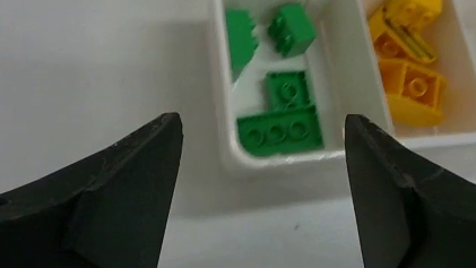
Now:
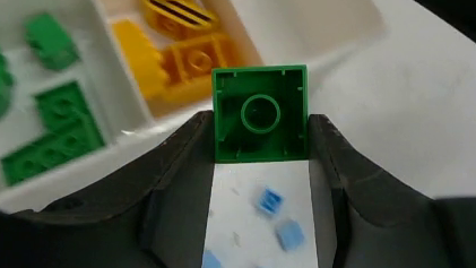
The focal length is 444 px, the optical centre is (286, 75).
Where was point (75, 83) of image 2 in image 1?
[303, 73]
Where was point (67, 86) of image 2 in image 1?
[295, 74]
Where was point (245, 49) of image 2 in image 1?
[465, 95]
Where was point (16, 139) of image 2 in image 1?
[240, 106]
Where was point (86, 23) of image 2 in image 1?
[316, 22]
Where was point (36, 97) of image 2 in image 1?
[267, 74]
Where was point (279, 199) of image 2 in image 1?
hidden
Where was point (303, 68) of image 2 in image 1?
moved
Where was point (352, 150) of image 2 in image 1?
on the gripper
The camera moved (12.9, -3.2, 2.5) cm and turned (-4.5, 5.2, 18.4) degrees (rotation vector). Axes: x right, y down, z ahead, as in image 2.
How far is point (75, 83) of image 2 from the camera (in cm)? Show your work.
In image 1: (303, 73)
Lens distortion: small
Without the rotation = (303, 73) rotated by (4.5, -5.2, -18.4) degrees = (256, 40)
Disparity in x = 256 - 75 = 181 px
Pixels from centre = 256 - 286 = -30 px
Depth = (focal length * move right - pixels from centre * move ahead) / disparity = (444 * 12.9 - (-30) * 2.5) / 181 = (5727.6 - (-75)) / 181 = 5802.6 / 181 = 32.1 cm
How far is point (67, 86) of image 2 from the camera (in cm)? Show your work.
In image 1: (295, 74)
Lens distortion: small
Without the rotation = (295, 74) rotated by (4.5, -5.2, -18.4) degrees = (249, 43)
Disparity in x = 249 - 67 = 182 px
Pixels from centre = 249 - 286 = -37 px
Depth = (focal length * move right - pixels from centre * move ahead) / disparity = (444 * 12.9 - (-37) * 2.5) / 182 = (5727.6 - (-92.5)) / 182 = 5820.1 / 182 = 32.0 cm
